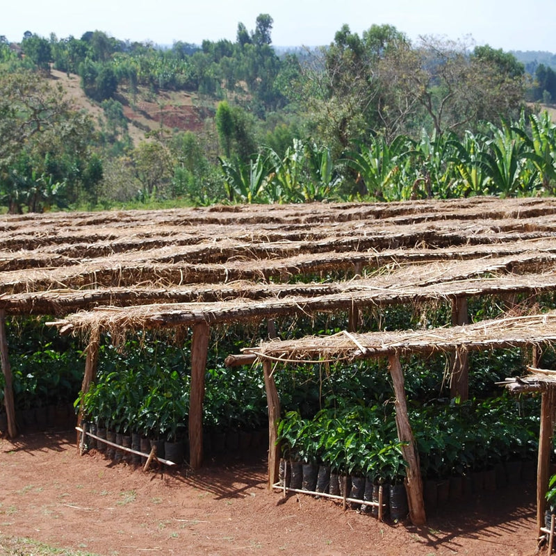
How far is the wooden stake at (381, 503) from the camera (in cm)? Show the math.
Edges: (381, 484), (380, 521)
Physical size: about 30.6 cm
Size in the image = sqrt((381 - 380)^2 + (521 - 484)^2) = 37 px
Focal length: about 800 px
Depth = focal length * physical size / size in the image = 800 * 30.6 / 37 = 661.6 cm
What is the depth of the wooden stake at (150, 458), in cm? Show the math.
Edges: (155, 446), (144, 472)
Physical size: about 28.6 cm
Size in the image = sqrt((155 - 144)^2 + (472 - 446)^2) = 28 px
Depth = focal length * physical size / size in the image = 800 * 28.6 / 28 = 817.1 cm
